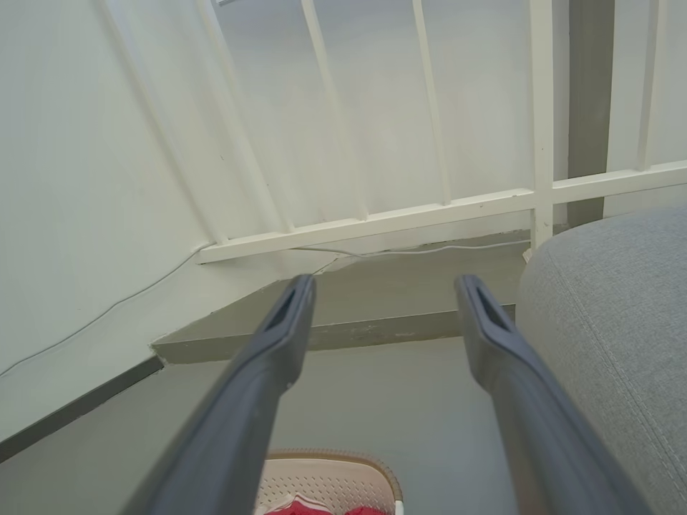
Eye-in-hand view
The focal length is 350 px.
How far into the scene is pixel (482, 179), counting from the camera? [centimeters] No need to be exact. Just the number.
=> 94
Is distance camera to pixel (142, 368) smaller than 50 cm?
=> Nope.
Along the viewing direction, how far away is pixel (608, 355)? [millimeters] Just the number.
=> 258
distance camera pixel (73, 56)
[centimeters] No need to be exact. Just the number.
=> 72
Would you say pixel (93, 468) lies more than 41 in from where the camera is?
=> Nope.
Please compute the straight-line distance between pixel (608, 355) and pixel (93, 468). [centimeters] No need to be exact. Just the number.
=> 93
